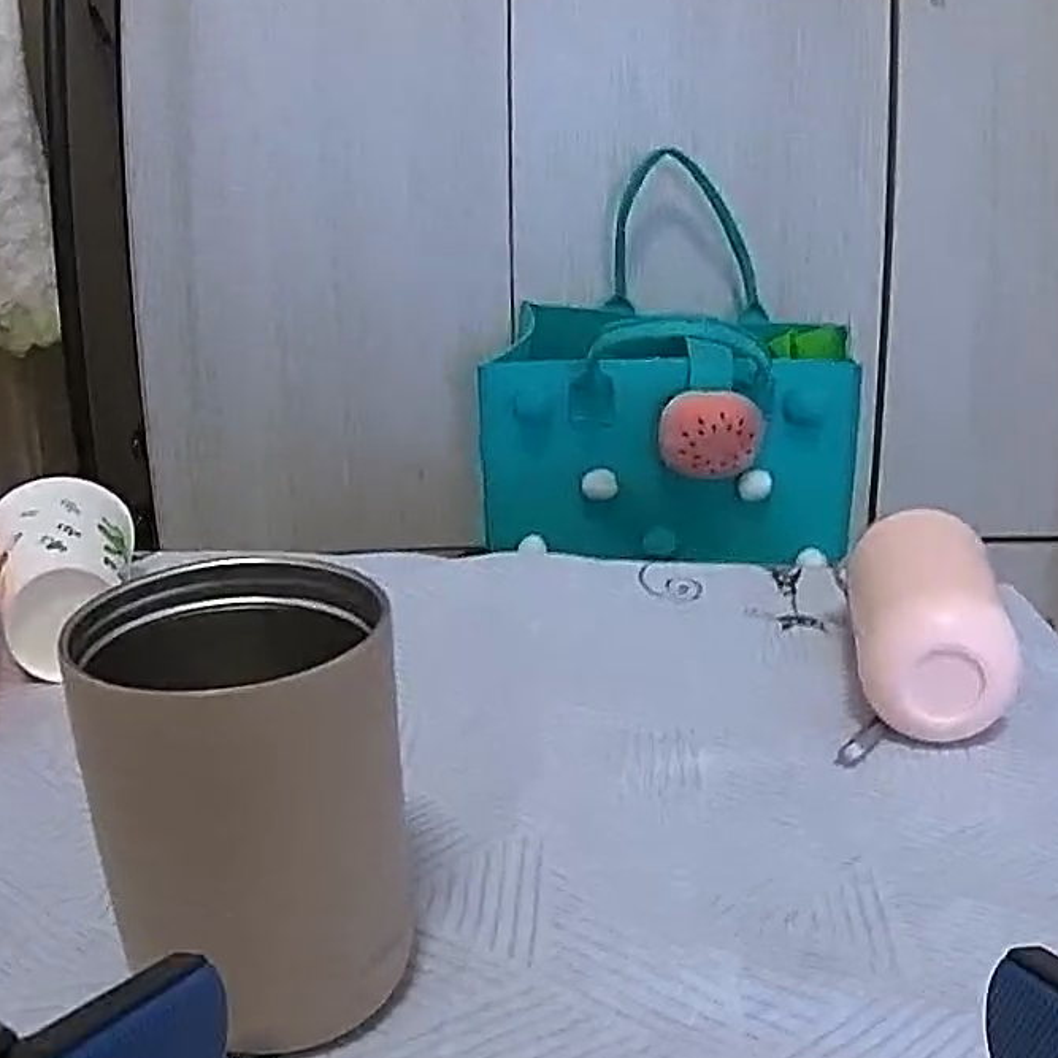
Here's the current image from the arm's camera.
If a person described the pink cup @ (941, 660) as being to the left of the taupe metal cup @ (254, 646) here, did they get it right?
no

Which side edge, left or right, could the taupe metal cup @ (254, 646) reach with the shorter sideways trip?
left

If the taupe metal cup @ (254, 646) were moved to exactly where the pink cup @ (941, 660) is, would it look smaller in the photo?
yes

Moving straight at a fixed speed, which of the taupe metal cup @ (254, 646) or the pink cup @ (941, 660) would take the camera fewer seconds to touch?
the taupe metal cup

